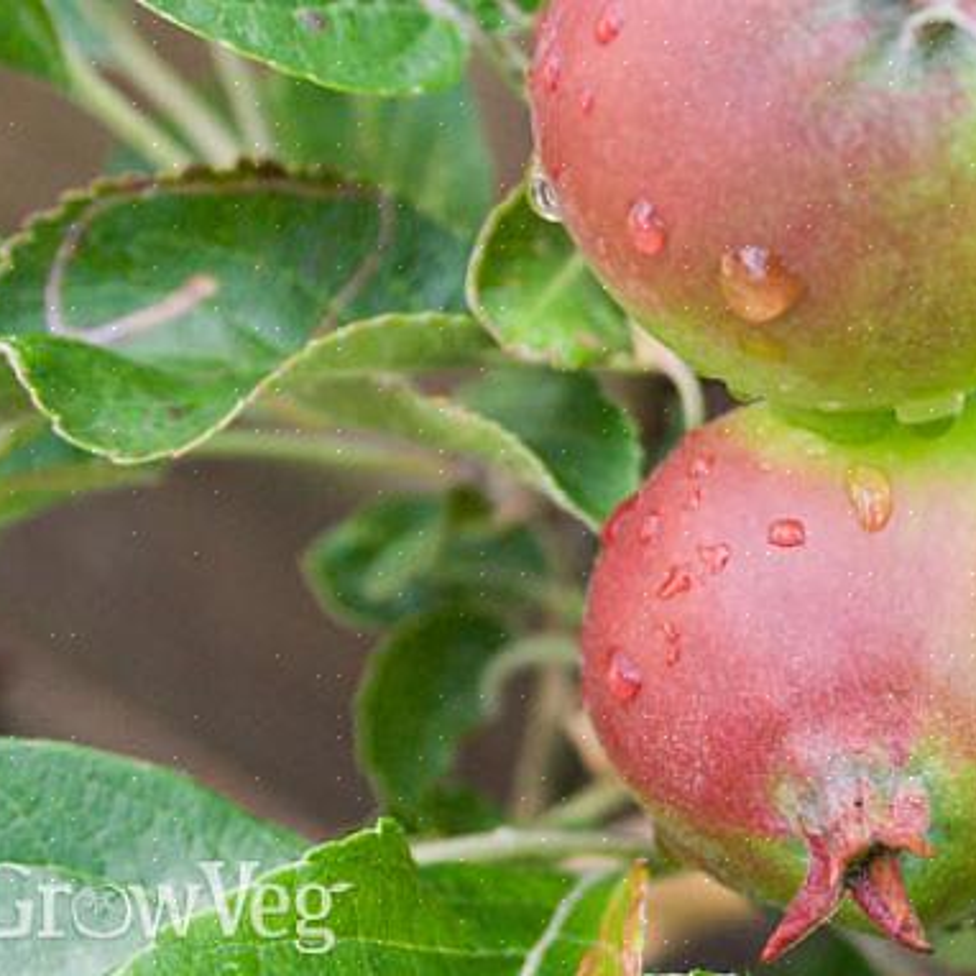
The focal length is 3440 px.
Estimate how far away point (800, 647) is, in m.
0.228
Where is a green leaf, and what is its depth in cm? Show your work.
Location: (507, 430)
Edge pixels: (295, 392), (642, 461)
Apparent size = √((642 − 295)² + (461 − 392)²) = 354 px
True size ≈ 2.8 cm
Depth = focal length × true size / apparent size = 3440 × 2.8 / 354 = 27.2 cm
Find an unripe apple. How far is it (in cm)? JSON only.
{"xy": [869, 660], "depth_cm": 22.8}
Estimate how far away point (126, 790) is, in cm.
26.1
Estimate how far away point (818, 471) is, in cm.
23.5
